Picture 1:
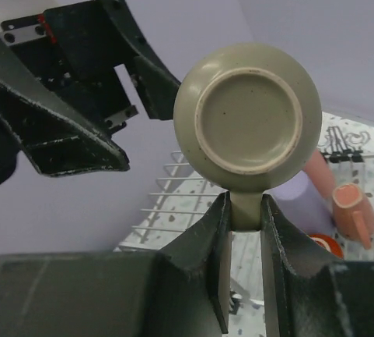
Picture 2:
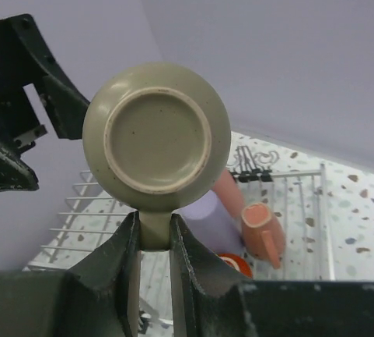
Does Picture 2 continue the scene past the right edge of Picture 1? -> Yes
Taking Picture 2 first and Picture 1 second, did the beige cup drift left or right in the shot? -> Right
